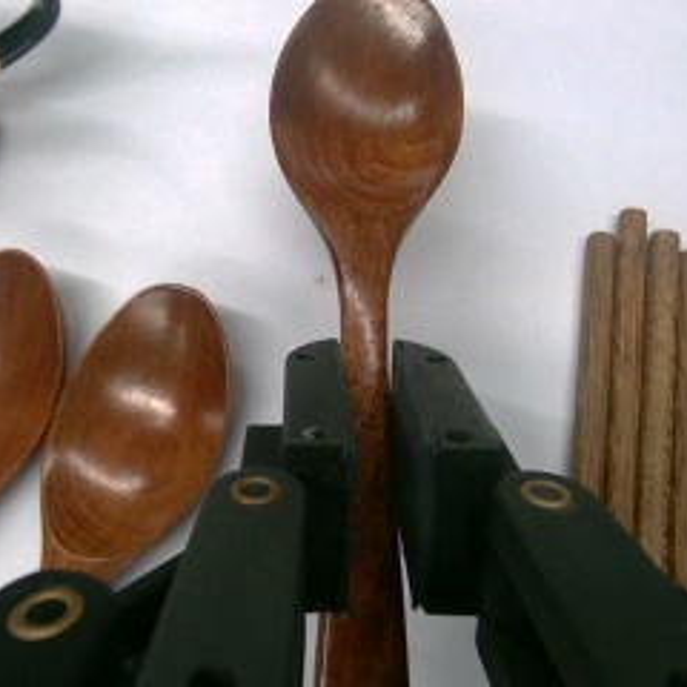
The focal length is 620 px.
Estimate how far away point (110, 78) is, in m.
0.209
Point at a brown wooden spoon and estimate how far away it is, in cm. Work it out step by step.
Position in the image: (141, 413)
Edge pixels: (54, 416), (217, 448)
Apparent size = √((217 - 54)² + (448 - 416)²) = 166 px
True size ≈ 4.1 cm
Depth = focal length · true size / apparent size = 620 · 4.1 / 166 = 15.3 cm
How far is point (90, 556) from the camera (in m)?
0.135
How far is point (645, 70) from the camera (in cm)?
19.3
